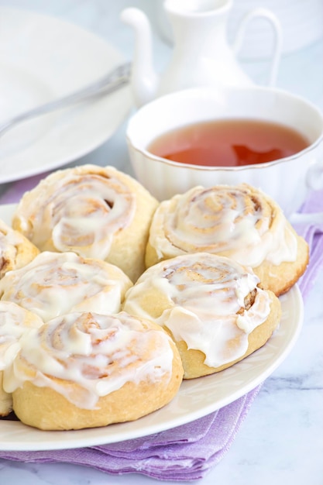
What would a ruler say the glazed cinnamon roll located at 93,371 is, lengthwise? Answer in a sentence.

The estimated length of the glazed cinnamon roll located at 93,371 is 75 mm.

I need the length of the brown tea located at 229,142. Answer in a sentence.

The physical length of the brown tea located at 229,142 comes to roughly 90 mm.

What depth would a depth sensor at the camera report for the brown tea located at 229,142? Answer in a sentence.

The picture puts the brown tea located at 229,142 at a depth of 693 mm.

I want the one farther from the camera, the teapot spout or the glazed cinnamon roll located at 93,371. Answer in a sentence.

Given the teapot spout and the glazed cinnamon roll located at 93,371, the farther one from the lens is the teapot spout.

